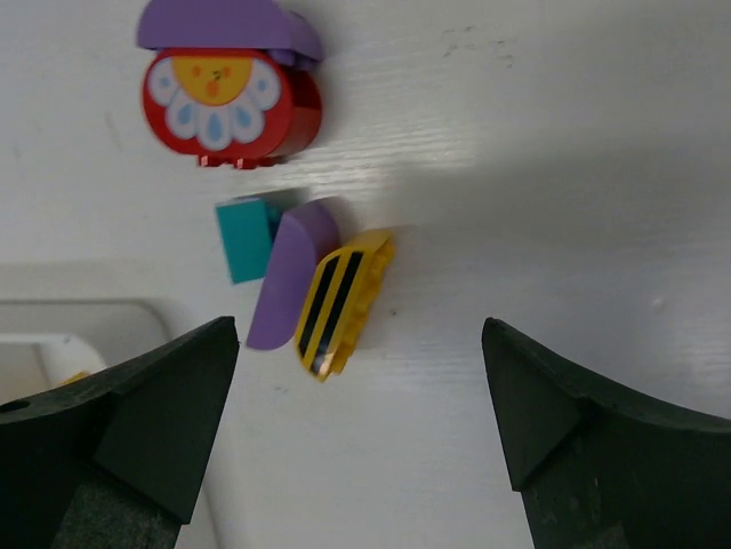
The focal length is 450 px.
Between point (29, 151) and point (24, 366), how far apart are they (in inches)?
4.89

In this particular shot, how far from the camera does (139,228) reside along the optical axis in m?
0.227

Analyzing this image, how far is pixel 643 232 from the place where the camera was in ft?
0.560

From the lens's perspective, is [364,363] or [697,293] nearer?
[697,293]

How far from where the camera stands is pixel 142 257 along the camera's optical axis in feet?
0.760

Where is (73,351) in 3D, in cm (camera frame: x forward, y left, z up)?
(25.9, 17.6, -4.7)

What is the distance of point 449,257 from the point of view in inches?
7.56

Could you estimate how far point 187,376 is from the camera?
0.363 ft

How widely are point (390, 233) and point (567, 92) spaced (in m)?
0.087

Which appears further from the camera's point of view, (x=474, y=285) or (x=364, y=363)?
(x=364, y=363)

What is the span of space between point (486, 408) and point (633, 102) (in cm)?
14.0

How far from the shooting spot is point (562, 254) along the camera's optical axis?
180mm

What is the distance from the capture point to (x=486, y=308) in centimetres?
19.4

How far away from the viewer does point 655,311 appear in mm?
178

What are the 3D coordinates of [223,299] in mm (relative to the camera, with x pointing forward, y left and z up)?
(226, 77, -14)

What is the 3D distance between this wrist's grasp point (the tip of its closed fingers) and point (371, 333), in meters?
0.063

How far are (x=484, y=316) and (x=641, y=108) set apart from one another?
99 mm

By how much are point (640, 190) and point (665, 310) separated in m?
0.050

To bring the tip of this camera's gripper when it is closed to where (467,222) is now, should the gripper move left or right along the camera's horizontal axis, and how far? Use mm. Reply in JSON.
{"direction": "right", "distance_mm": 44}

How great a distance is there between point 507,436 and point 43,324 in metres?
0.224

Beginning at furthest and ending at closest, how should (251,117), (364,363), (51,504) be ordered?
1. (364,363)
2. (251,117)
3. (51,504)

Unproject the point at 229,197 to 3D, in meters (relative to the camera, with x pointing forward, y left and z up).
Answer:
(0.210, 0.069, 0.035)

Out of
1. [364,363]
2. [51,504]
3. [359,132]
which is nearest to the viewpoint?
[51,504]

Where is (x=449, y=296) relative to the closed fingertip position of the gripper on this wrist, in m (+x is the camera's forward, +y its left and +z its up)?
(0.048, -0.038, 0.008)

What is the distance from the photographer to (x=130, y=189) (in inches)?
8.72

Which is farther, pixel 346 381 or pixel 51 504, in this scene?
pixel 346 381

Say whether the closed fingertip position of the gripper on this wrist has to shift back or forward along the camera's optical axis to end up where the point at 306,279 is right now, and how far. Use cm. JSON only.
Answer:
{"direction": "forward", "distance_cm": 2.8}
